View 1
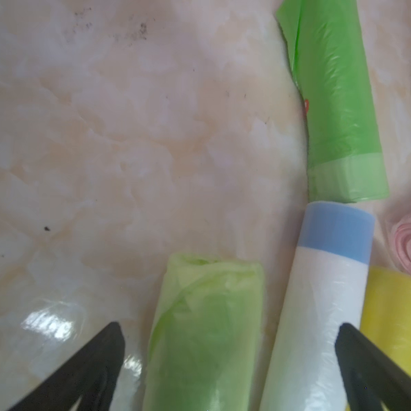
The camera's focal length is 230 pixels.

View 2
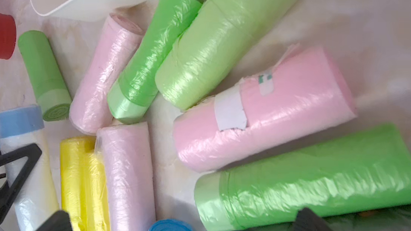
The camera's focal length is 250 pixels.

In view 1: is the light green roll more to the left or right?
right
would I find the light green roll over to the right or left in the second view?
left
